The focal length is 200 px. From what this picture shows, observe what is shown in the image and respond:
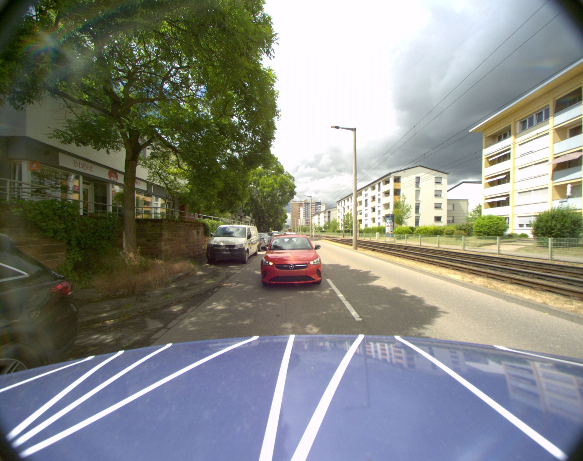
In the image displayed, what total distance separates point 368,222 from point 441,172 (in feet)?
61.9

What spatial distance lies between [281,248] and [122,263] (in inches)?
198

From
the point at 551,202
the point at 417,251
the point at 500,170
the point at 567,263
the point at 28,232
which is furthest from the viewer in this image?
the point at 500,170

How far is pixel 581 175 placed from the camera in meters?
17.0

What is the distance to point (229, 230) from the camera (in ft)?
37.4

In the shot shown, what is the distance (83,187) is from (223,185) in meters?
8.54

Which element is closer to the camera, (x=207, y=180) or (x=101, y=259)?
(x=207, y=180)

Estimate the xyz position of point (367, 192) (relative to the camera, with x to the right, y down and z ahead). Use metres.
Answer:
(20.39, -10.89, 55.45)

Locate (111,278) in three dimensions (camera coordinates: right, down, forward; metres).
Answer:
(-4.55, 1.14, 5.15)

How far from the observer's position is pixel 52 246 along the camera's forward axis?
4072 millimetres

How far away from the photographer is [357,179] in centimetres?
1601

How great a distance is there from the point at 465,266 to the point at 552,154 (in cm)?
2071

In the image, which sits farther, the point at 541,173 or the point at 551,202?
the point at 541,173

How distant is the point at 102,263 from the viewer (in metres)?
5.48

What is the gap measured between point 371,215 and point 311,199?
17.2 metres

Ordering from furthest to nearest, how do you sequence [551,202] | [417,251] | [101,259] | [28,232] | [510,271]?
[551,202]
[417,251]
[510,271]
[101,259]
[28,232]

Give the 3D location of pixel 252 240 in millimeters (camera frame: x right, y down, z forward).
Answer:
(-2289, 437, 11587)

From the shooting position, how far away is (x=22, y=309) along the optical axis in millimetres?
1750

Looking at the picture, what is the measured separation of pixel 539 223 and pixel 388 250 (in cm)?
925

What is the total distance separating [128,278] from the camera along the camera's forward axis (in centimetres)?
522

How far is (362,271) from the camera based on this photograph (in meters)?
7.70

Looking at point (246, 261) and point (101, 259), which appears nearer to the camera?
point (101, 259)

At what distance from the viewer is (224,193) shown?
655 cm
